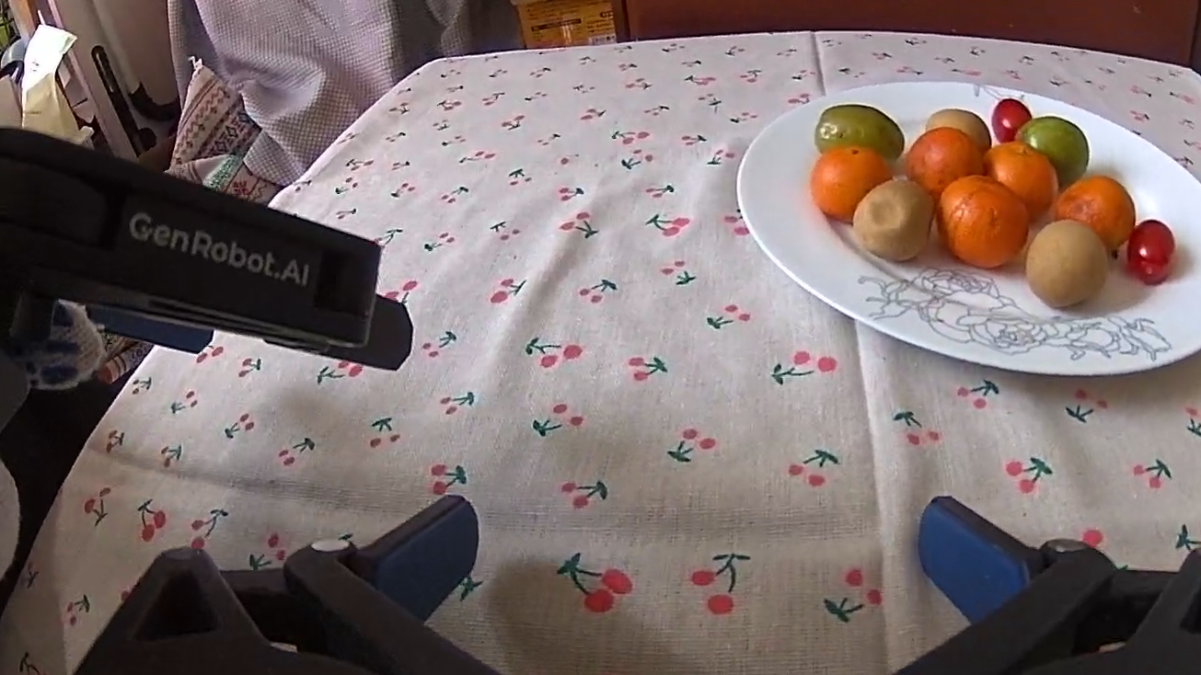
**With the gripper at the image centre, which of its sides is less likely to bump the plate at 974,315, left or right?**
left

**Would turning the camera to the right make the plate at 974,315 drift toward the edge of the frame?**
no

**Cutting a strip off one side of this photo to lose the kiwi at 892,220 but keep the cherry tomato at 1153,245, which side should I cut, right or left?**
left

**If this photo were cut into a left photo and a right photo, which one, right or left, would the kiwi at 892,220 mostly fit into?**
right

